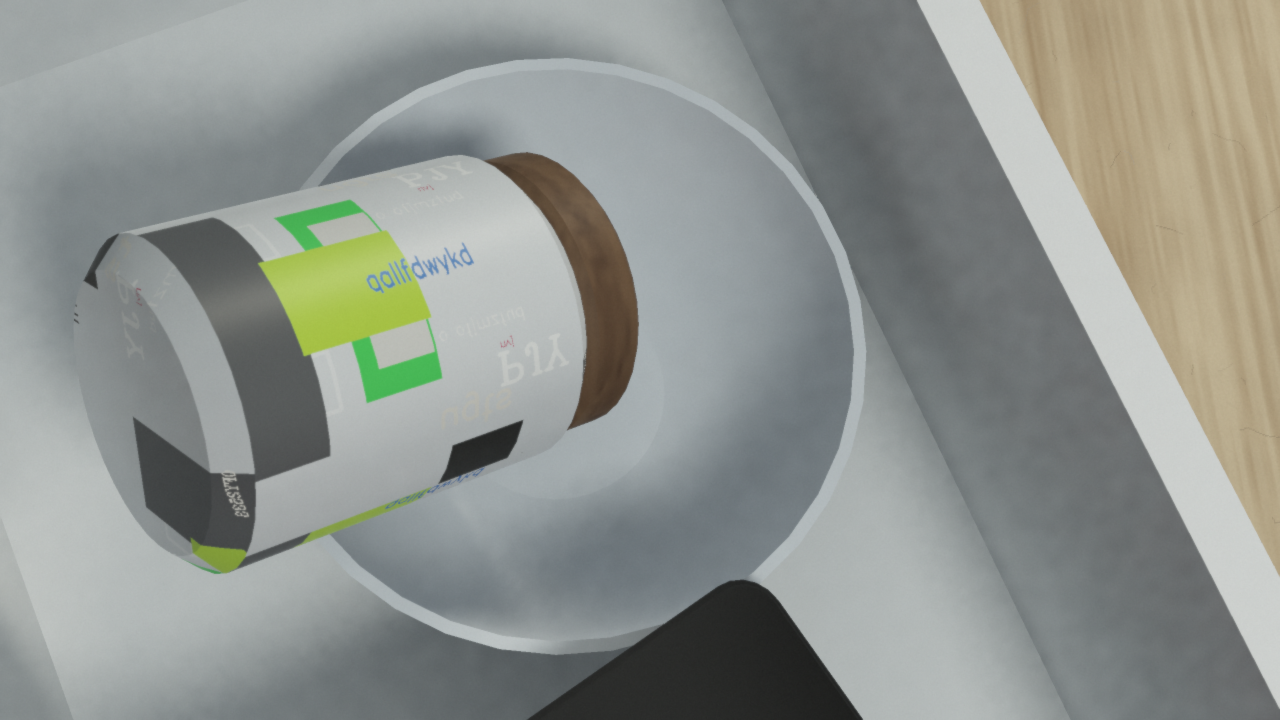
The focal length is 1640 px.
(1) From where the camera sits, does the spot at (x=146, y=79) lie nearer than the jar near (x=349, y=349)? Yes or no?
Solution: No
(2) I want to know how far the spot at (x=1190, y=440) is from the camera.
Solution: 13.0 in
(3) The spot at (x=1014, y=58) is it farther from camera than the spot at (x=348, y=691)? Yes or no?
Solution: Yes
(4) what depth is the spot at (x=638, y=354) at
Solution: 17.4 in
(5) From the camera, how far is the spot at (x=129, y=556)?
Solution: 16.6 in
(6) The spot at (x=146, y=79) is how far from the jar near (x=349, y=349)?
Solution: 7.0 in
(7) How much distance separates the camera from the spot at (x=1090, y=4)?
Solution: 19.2 in
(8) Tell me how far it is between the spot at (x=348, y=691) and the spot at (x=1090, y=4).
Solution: 11.5 in
